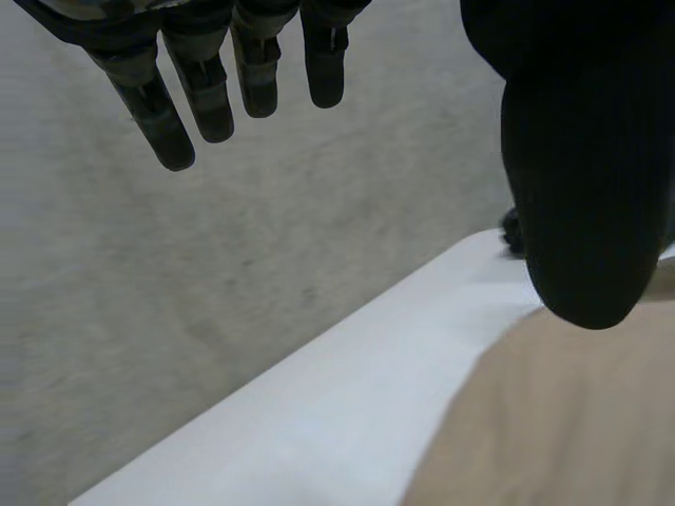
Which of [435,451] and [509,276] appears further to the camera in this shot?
[509,276]

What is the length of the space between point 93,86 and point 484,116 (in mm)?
831

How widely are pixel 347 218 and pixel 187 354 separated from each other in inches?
14.22

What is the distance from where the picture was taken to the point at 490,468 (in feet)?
0.927

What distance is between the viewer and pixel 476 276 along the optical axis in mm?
656

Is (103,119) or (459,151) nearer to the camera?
(103,119)

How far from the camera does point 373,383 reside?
0.467 meters

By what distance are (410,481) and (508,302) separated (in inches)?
11.37

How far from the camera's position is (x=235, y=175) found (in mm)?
661

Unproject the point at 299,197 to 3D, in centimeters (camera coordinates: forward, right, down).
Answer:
(71.9, -6.9, -10.2)

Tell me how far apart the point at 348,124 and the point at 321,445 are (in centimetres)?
58.4

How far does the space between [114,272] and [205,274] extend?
122 mm

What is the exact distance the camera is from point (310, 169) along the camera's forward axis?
73.6 cm

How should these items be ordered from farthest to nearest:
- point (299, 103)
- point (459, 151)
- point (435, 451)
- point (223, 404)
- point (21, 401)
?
point (459, 151) → point (299, 103) → point (223, 404) → point (21, 401) → point (435, 451)

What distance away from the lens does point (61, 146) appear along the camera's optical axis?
538mm

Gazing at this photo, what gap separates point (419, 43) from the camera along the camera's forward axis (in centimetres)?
90.5

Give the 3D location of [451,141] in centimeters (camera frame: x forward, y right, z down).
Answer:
(93.9, 25.8, -26.1)

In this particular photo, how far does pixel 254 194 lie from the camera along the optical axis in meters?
0.677

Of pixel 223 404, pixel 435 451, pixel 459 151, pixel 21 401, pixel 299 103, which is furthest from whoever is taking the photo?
pixel 459 151

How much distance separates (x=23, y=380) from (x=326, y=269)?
0.452 metres

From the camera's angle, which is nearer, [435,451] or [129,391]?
[435,451]

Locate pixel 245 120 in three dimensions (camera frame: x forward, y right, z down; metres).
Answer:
(0.676, -0.153, -0.223)

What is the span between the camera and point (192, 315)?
61.0 cm
